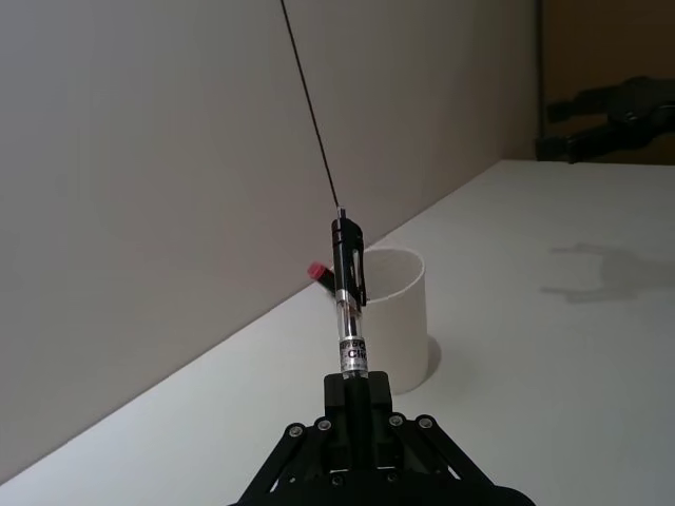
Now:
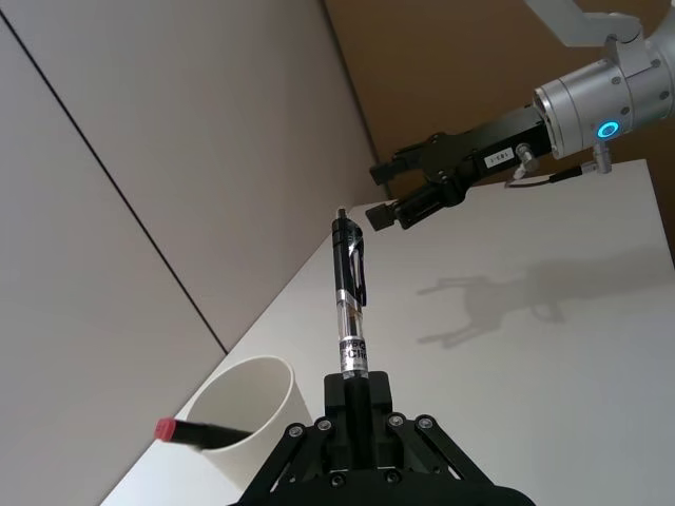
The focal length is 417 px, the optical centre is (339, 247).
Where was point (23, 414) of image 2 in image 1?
[199, 243]
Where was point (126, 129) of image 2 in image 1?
[321, 27]
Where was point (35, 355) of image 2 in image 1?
[215, 201]
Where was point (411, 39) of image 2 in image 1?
out of view
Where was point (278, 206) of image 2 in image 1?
[431, 135]
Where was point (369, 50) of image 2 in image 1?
out of view
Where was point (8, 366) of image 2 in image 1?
[197, 203]
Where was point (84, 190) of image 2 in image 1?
[277, 74]
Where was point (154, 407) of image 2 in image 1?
[285, 276]
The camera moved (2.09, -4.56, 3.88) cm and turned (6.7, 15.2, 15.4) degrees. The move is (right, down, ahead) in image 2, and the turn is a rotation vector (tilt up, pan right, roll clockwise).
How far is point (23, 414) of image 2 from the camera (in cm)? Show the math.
Same point in image 1: (199, 243)
Lens distortion: small
Corrected for the turn = (199, 243) rotated by (-6.7, -15.2, -15.4) degrees = (71, 354)
Shift in y = 354 − 414 = -60 px
Pixels from centre = 354 − 247 = 107 px
Depth = (focal length × move down − pixels from centre × move ahead) ÷ shift = (417 × (-4.56) − 107 × 3.88) ÷ (-60) = (-1901.52 − 415.16) ÷ (-60) = -2316.68 ÷ (-60) = 38.6 cm
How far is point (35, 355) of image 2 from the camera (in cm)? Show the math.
Same point in image 1: (215, 201)
Lens distortion: small
Corrected for the turn = (215, 201) rotated by (-6.7, -15.2, -15.4) degrees = (80, 302)
Shift in y = 302 − 355 = -53 px
Pixels from centre = 302 − 247 = 55 px
Depth = (focal length × move down − pixels from centre × move ahead) ÷ shift = (417 × (-4.56) − 55 × 3.88) ÷ (-53) = (-1901.52 − 213.4) ÷ (-53) = -2114.92 ÷ (-53) = 39.9 cm
